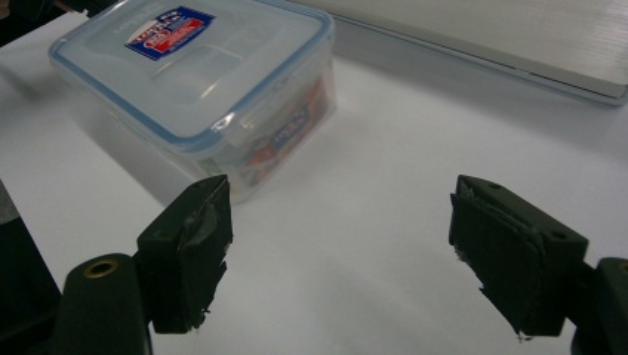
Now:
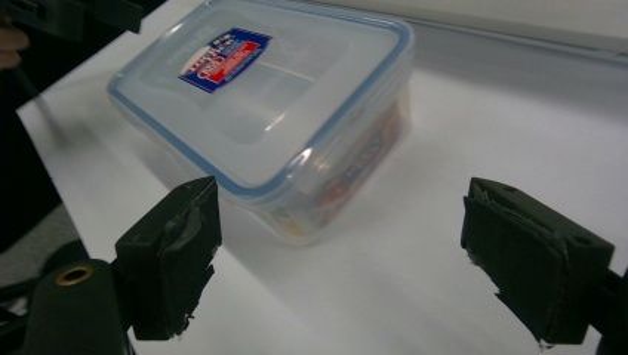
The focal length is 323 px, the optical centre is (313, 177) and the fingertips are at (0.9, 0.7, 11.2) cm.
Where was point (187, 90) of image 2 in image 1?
[132, 57]
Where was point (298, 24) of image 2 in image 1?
[240, 7]
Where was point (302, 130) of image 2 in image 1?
[234, 94]
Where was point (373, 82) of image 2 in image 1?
[299, 60]
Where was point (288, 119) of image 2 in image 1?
[223, 83]
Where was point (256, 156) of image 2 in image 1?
[192, 113]
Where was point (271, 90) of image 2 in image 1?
[210, 62]
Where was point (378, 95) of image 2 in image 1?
[301, 69]
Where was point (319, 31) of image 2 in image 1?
[257, 15]
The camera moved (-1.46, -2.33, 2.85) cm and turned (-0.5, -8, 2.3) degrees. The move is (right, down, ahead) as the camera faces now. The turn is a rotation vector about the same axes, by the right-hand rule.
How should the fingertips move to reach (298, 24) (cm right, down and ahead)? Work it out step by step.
Same point in image 1: (240, 7)
Lens distortion: small
Corrected for the turn = (240, 7) rotated by (0.5, 8, -2.3) degrees = (279, 9)
Parallax in x = 279 - 298 = -19 px
Pixels from centre = 279 - 313 = -34 px
Depth = (focal length · move right - pixels from centre · move ahead) / parallax = (323 · (-1.46) - (-34) · 2.85) / (-19) = (-471.58 - (-96.9)) / (-19) = -374.68 / (-19) = 19.7 cm
Right of the camera = (x - centre x) · depth / focal length = (298 - 313) · 19.7 / 323 = -0.9 cm
Down from the camera = (y - centre y) · depth / focal length = (24 - 177) · 19.7 / 323 = -9.3 cm
Offset = (right, down, depth) - fingertips = (-0.9, -9.3, 19.7) - (0.9, 0.7, 11.2) = (-1.8, -10.0, 8.5) cm
Between the fingers? no
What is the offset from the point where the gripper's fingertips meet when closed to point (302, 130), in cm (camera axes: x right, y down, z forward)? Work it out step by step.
Same point in image 1: (234, 94)
Lens distortion: small
Corrected for the turn = (234, 94) rotated by (0.5, 8, -2.3) degrees = (277, 95)
Parallax in y = 95 - 130 = -35 px
Pixels from centre = 95 - 177 = -82 px
Depth = (focal length · move down - pixels from centre · move ahead) / parallax = (323 · (-2.33) - (-82) · 2.85) / (-35) = (-752.59 - (-233.7)) / (-35) = -518.89 / (-35) = 14.8 cm
Right of the camera = (x - centre x) · depth / focal length = (302 - 313) · 14.8 / 323 = -0.5 cm
Down from the camera = (y - centre y) · depth / focal length = (130 - 177) · 14.8 / 323 = -2.2 cm
Offset = (right, down, depth) - fingertips = (-0.5, -2.2, 14.8) - (0.9, 0.7, 11.2) = (-1.4, -2.9, 3.6) cm
Between the fingers? no
